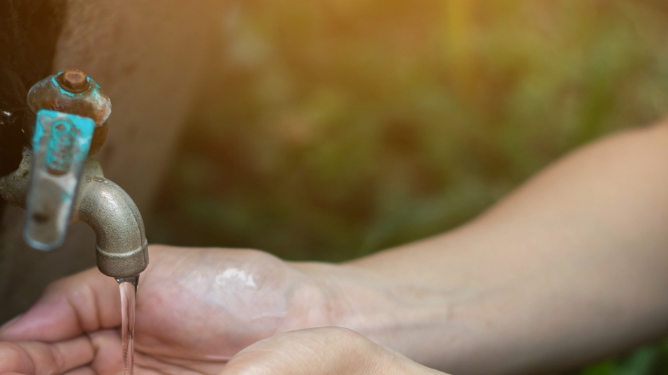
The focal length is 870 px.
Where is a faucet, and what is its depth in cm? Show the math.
Pixel: (75, 176)
Opposite edges: (43, 79), (107, 275)
Apparent size = √((107 − 43)² + (275 − 79)²) = 206 px
True size ≈ 7.5 cm
Depth = focal length × true size ÷ apparent size = 870 × 7.5 ÷ 206 = 31.7 cm
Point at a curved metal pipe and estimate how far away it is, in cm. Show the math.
Pixel: (98, 216)
Opposite edges: (22, 163), (147, 254)
Apparent size = √((147 − 22)² + (254 − 163)²) = 155 px
True size ≈ 6.1 cm
Depth = focal length × true size ÷ apparent size = 870 × 6.1 ÷ 155 = 34.2 cm
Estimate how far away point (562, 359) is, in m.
0.489
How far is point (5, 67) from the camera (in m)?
0.336
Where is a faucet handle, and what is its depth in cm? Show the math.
Pixel: (55, 175)
Opposite edges: (41, 249), (66, 113)
Apparent size = √((66 − 41)² + (249 − 113)²) = 138 px
True size ≈ 4.6 cm
Depth = focal length × true size ÷ apparent size = 870 × 4.6 ÷ 138 = 29.0 cm
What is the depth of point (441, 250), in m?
0.492
